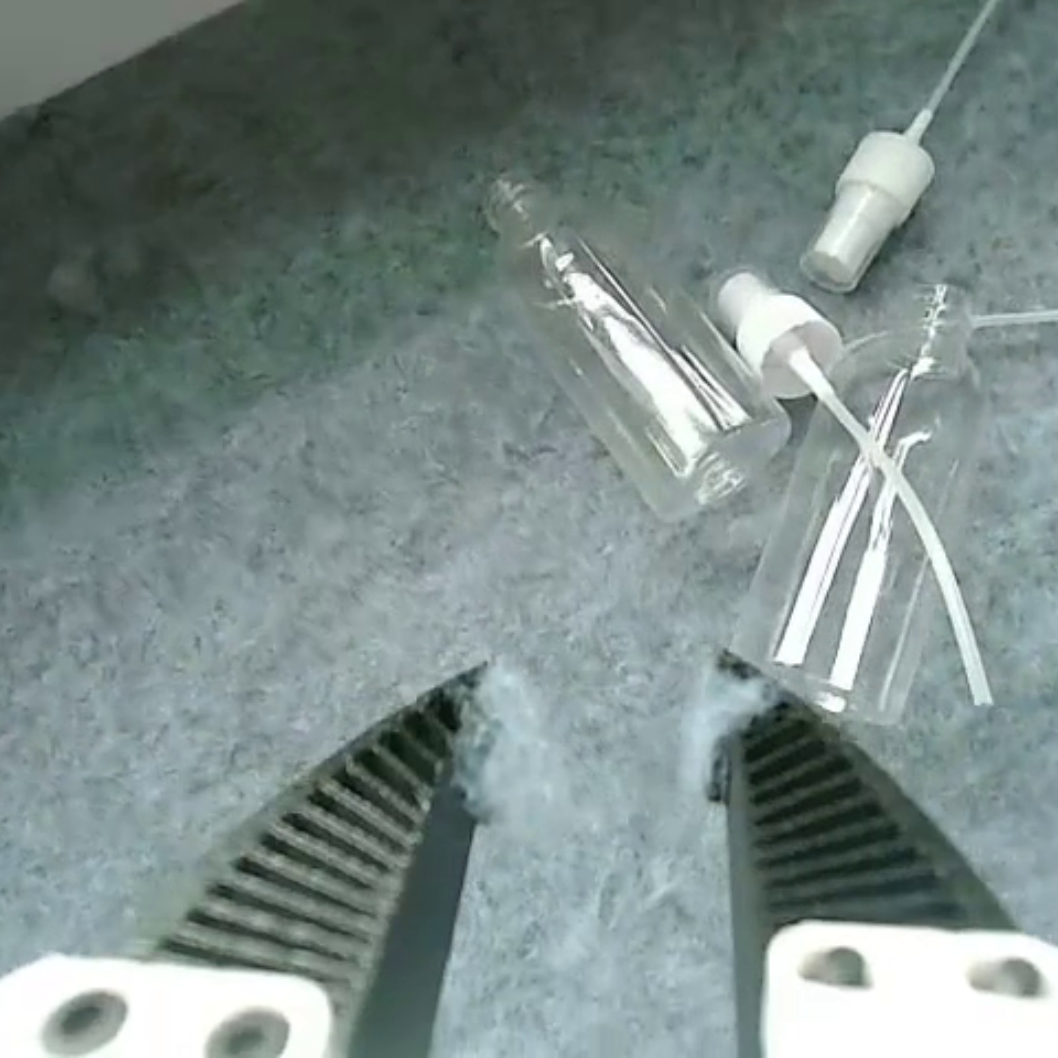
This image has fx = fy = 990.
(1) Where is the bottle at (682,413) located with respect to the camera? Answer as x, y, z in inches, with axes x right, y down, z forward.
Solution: (1.4, -1.3, 11.4)
